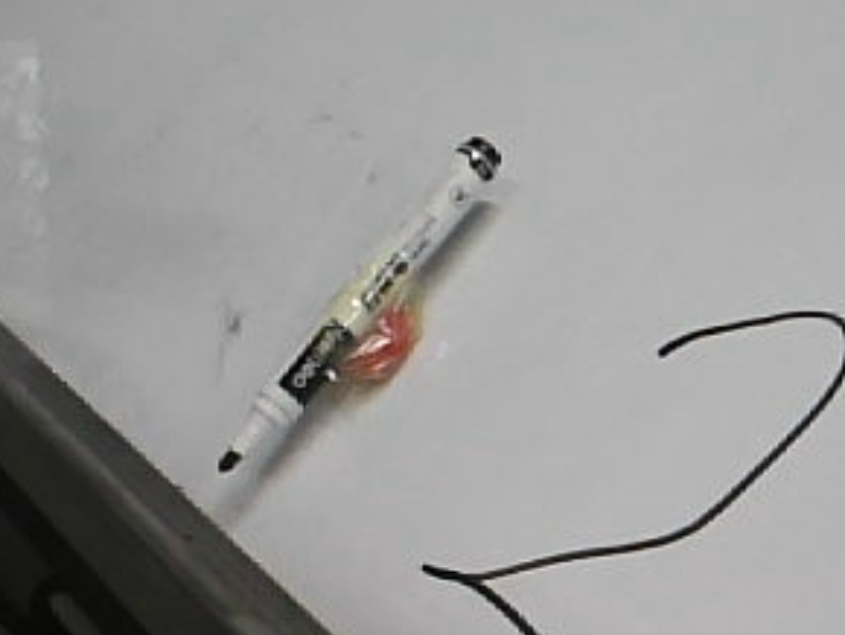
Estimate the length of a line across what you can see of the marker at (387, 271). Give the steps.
Real span ≈ 13.5 cm
Opposite edges: (225, 470), (490, 146)
Span in the image = sqrt((490 - 225)^2 + (470 - 146)^2) = 419 px
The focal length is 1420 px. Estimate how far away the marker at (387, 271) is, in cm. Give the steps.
Depth = focal length * real span / span in the image = 1420 * 13.5 / 419 = 45.8 cm
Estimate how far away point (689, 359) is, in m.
0.403
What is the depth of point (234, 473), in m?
0.462
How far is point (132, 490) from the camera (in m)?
0.474
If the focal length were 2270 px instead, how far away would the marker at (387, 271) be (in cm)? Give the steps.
Depth = focal length * real span / span in the image = 2270 * 13.5 / 419 = 73.1 cm
